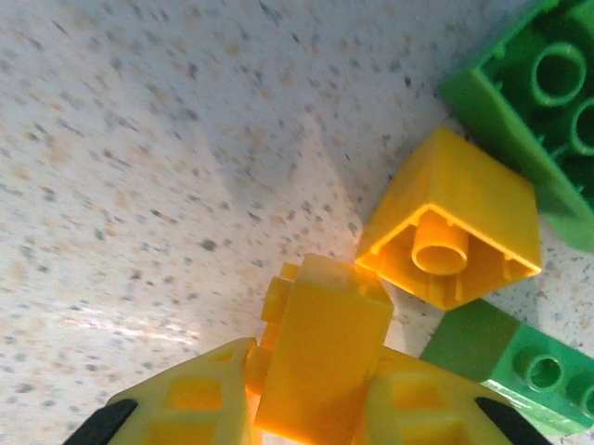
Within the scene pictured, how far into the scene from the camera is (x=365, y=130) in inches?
4.07

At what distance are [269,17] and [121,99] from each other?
0.151 ft

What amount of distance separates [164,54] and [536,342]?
11.9cm

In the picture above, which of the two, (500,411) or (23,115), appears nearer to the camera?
(500,411)

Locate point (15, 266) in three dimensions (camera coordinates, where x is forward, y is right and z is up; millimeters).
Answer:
(102, -81, -11)

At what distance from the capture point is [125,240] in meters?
0.103

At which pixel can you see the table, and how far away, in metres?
(139, 139), 0.100 metres

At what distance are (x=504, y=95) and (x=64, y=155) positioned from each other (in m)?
0.116

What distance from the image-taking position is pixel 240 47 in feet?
0.322

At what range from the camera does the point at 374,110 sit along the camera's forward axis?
103 millimetres

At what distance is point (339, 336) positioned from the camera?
7.3 centimetres

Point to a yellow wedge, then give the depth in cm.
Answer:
[455, 232], 8.5 cm

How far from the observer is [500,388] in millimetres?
85

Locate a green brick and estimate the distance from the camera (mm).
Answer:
(538,102), 85 mm

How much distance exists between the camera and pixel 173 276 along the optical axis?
0.106 m

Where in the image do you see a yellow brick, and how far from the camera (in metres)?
(320, 357), 0.073 metres

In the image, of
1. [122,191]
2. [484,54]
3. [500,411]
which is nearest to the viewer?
[500,411]

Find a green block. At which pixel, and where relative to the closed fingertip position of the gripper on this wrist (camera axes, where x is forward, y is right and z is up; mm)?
[501, 366], offset (-8, 47, 1)

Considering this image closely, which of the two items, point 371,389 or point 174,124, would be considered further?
point 174,124

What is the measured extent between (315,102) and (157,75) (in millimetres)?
43

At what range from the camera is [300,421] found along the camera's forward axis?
75mm

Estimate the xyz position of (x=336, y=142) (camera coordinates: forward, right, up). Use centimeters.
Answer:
(10.3, 1.1, 2.4)
